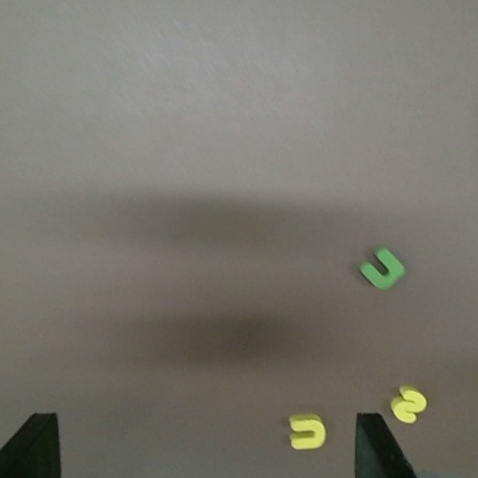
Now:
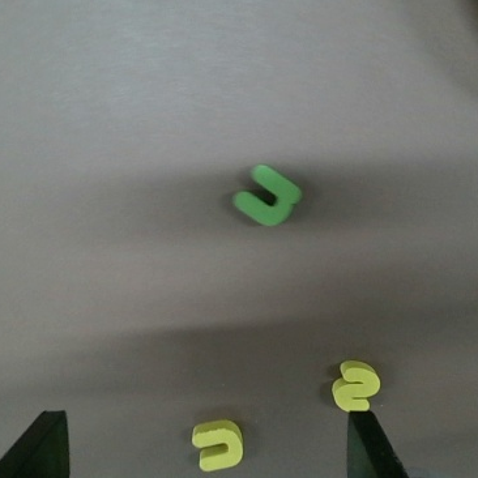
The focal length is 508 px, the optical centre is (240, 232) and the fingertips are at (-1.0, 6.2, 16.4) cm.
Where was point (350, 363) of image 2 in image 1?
[406, 387]
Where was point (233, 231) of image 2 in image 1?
[352, 287]
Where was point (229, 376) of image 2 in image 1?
[323, 384]
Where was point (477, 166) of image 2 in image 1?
out of view
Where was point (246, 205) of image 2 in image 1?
[367, 272]
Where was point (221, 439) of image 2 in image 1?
[310, 427]
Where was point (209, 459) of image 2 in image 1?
[299, 440]
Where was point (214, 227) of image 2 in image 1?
[341, 282]
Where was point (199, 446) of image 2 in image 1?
[294, 429]
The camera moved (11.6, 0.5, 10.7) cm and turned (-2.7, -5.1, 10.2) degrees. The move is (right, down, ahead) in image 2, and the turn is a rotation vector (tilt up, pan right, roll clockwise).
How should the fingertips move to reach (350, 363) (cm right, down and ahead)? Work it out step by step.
Same point in image 1: (406, 387)
Lens distortion: small
Corrected for the turn = (406, 387) rotated by (2.7, 5.1, -10.2) degrees = (479, 330)
Disparity in x = 479 - 350 = 129 px
Pixels from centre = 479 - 240 = 239 px
Depth = (focal length × move right - pixels from centre × move ahead) / disparity = (508 × 11.6 - 239 × 10.7) / 129 = (5892.8 - 2557.3) / 129 = 3335.5 / 129 = 25.9 cm
Right of the camera = (x - centre x) × depth / focal length = (350 - 240) × 25.9 / 508 = 5.6 cm
Down from the camera = (y - centre y) × depth / focal length = (363 - 232) × 25.9 / 508 = 6.7 cm
Offset = (right, down, depth) - fingertips = (5.6, 6.7, 25.9) - (-1.0, 6.2, 16.4) = (6.6, 0.5, 9.5) cm
Is that point where the fingertips would close? no
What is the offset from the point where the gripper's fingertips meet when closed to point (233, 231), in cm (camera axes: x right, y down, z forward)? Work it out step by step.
Same point in image 1: (352, 287)
Lens distortion: small
Corrected for the turn = (352, 287) rotated by (2.7, 5.1, -10.2) degrees = (406, 239)
Disparity in x = 406 - 233 = 173 px
Pixels from centre = 406 - 240 = 166 px
Depth = (focal length × move right - pixels from centre × move ahead) / disparity = (508 × 11.6 - 166 × 10.7) / 173 = (5892.8 - 1776.2) / 173 = 4116.6 / 173 = 23.8 cm
Right of the camera = (x - centre x) × depth / focal length = (233 - 240) × 23.8 / 508 = -0.3 cm
Down from the camera = (y - centre y) × depth / focal length = (231 - 232) × 23.8 / 508 = 0.0 cm
Offset = (right, down, depth) - fingertips = (-0.3, 0.0, 23.8) - (-1.0, 6.2, 16.4) = (0.7, -6.2, 7.4) cm
Is that point where the fingertips would close? no
